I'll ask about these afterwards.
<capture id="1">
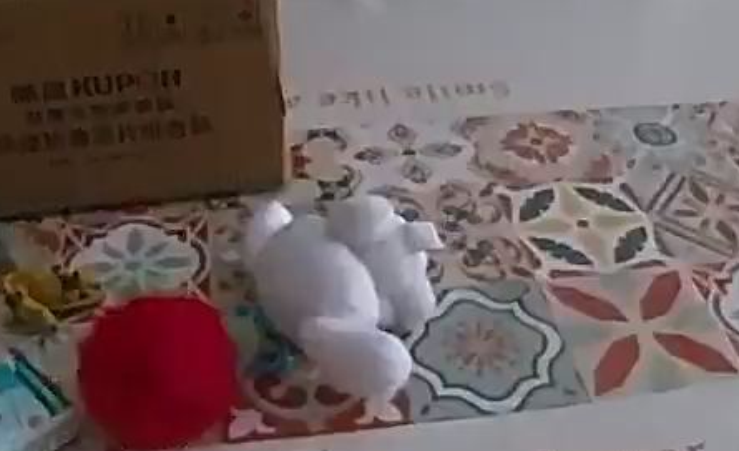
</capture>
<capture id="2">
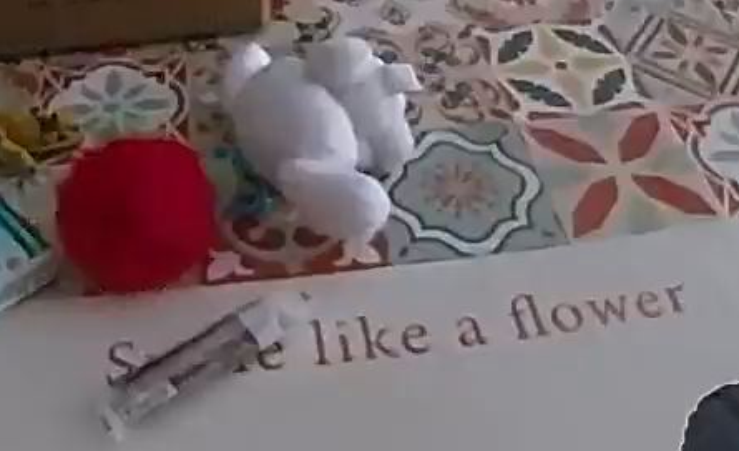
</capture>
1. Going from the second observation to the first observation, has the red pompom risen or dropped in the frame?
dropped
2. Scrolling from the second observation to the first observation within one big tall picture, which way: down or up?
up
